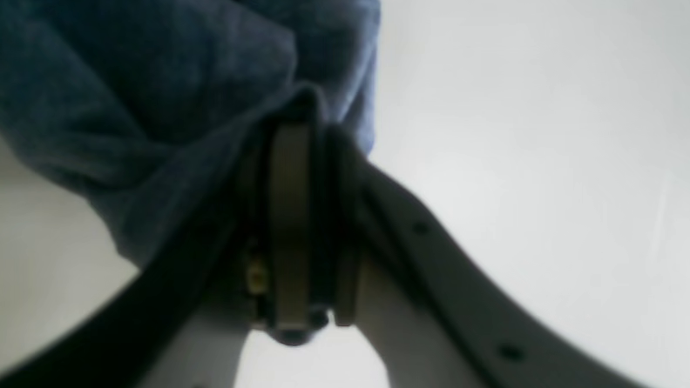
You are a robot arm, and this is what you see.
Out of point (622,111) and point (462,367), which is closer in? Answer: Point (462,367).
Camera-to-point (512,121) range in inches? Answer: Around 7.7 in.
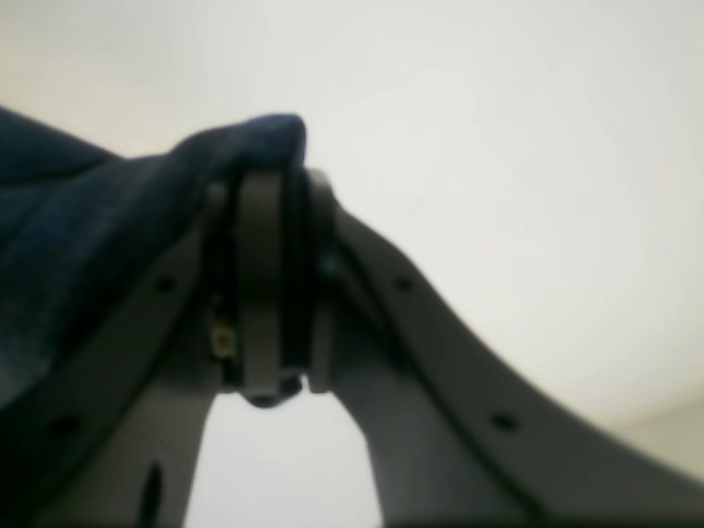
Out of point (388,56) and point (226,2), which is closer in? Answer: Point (226,2).
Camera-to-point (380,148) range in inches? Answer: Around 25.9 in.
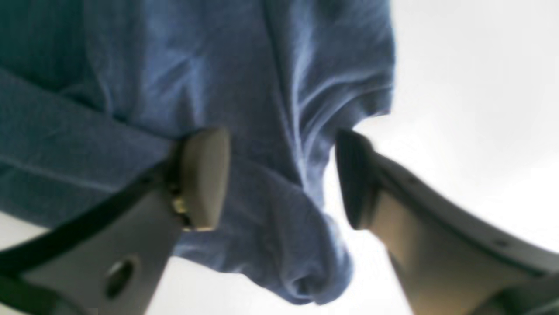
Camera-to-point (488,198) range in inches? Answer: Around 9.7 in.
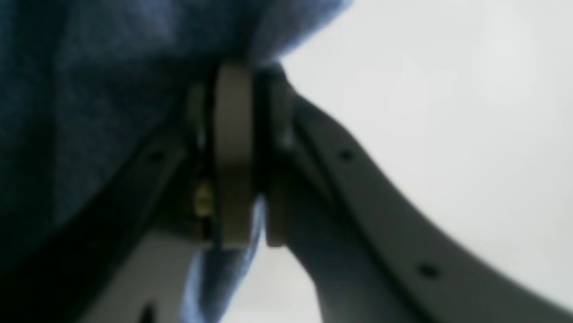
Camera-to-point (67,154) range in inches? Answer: Around 4.4 in.
